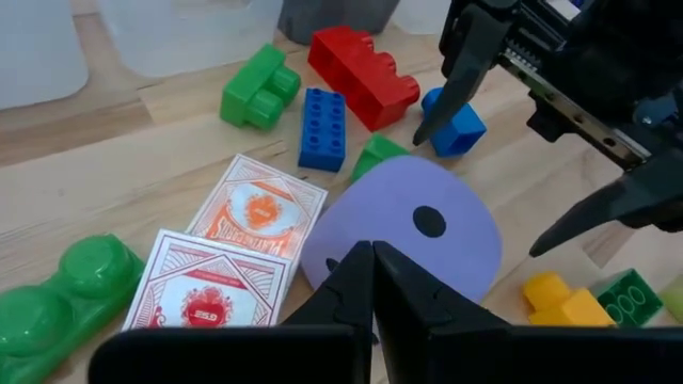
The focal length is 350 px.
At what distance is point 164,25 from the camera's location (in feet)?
0.77

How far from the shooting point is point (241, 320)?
16.1cm

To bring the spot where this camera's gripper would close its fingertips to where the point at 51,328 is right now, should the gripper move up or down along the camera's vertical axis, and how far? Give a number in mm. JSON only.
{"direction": "down", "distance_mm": 37}

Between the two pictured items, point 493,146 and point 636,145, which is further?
point 493,146

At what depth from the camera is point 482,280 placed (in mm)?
154

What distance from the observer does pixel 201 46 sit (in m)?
0.26

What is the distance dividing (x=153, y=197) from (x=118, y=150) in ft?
0.14

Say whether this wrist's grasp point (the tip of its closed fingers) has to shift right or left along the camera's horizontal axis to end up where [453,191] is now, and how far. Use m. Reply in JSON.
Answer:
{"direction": "right", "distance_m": 0.046}

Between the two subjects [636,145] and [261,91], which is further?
[261,91]

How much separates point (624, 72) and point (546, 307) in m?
0.15

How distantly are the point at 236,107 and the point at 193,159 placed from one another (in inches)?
1.86

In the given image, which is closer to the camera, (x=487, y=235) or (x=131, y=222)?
(x=487, y=235)

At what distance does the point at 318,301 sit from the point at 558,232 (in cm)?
14.9

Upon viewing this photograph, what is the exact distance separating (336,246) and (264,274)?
4.1cm

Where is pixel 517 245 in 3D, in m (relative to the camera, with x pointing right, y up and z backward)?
(0.139, -0.040, -0.276)

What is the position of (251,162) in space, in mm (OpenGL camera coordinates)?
(-61, 21, -227)

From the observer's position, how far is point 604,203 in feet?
0.55

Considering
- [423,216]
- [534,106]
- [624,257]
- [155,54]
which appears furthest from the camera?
[534,106]

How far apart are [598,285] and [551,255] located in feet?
0.13

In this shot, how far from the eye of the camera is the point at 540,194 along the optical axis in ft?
1.03

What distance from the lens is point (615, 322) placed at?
236mm

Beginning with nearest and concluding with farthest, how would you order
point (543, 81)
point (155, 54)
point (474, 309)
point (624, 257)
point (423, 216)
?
point (474, 309) → point (423, 216) → point (543, 81) → point (155, 54) → point (624, 257)

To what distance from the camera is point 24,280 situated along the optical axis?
0.18 metres

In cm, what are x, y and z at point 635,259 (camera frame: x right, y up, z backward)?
(25.9, -5.7, -30.3)

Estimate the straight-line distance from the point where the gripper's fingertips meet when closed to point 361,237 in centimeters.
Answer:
4.3

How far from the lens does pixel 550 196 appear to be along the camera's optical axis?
315mm

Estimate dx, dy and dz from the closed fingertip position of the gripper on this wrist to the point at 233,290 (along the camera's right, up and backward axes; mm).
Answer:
(-63, -26, -55)
